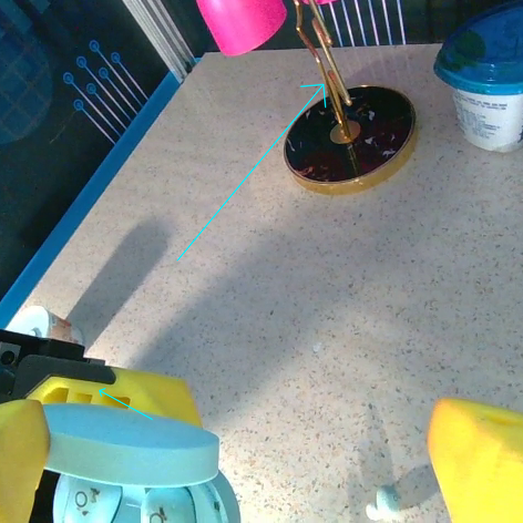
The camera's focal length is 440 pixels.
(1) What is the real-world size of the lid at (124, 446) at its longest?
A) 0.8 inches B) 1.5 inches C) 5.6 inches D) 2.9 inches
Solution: B
